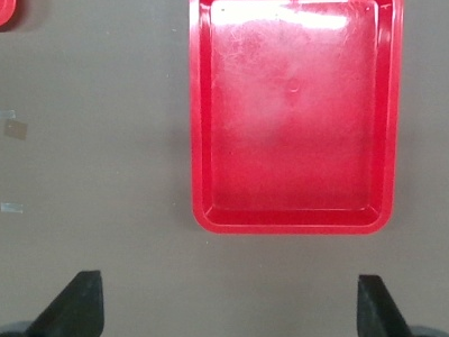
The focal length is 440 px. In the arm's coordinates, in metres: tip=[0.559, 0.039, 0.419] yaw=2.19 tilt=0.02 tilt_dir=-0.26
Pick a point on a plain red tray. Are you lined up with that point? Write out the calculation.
Plain red tray: at (294, 101)
Where the gripper would land: (256, 129)
Gap right in the picture ≈ 0.051 m
Gap up in the picture ≈ 0.037 m
Picture right, in the arm's axes = (cos(yaw), sin(yaw)) = (cos(2.19), sin(2.19)) = (-0.580, 0.814)
Picture up, in the arm's axes = (-sin(yaw), cos(yaw)) = (-0.814, -0.580)
Move = gap right × picture right + gap up × picture up = 0.051 × (-0.580, 0.814) + 0.037 × (-0.814, -0.580) = (-0.060, 0.020) m
Goal = tip + move = (0.559, 0.039) + (-0.060, 0.020) = (0.499, 0.059) m
Distance to move = √((-0.060)² + 0.020²) = 0.063 m
Lined up (within 0.02 m)? 0.063 ≥ 0.02, so no
